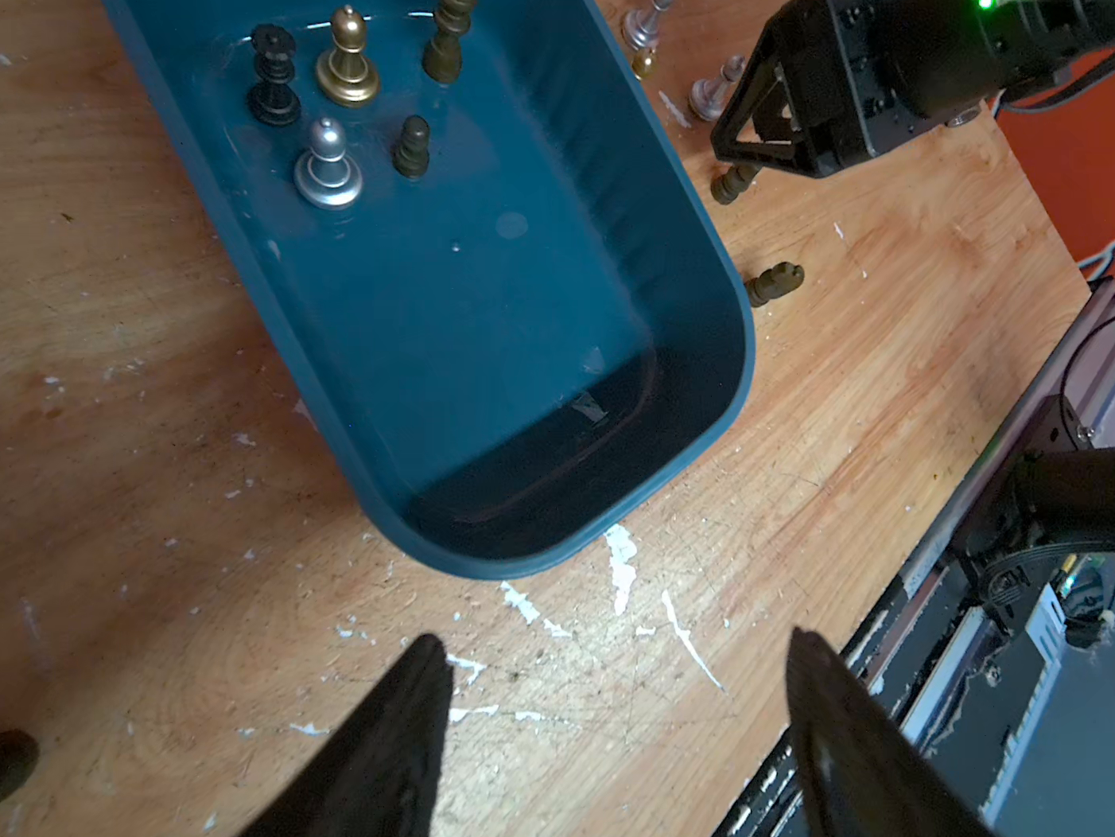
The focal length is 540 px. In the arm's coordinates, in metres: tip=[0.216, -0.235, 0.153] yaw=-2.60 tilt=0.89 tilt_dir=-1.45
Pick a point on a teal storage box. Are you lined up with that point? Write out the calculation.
Teal storage box: pixel (483, 324)
Going straight down, the gripper lands at: (457, 594)
Gap right in the picture: about 0.001 m
Gap up in the picture: about 0.107 m
Picture right, in the arm's axes = (cos(yaw), sin(yaw)) = (cos(-2.60), sin(-2.60)) = (-0.857, -0.516)
Picture up, in the arm's axes = (-sin(yaw), cos(yaw)) = (0.516, -0.857)
Move = gap right * picture right + gap up * picture up = 0.001 * (-0.857, -0.516) + 0.107 * (0.516, -0.857) = (0.054, -0.092) m
Target = tip + move = (0.216, -0.235) + (0.054, -0.092) = (0.270, -0.327) m
Length of the move = sqrt(0.054^2 + (-0.092)^2) = 0.107 m
Lined up (within 0.02 m)? 0.107 >= 0.02, so no
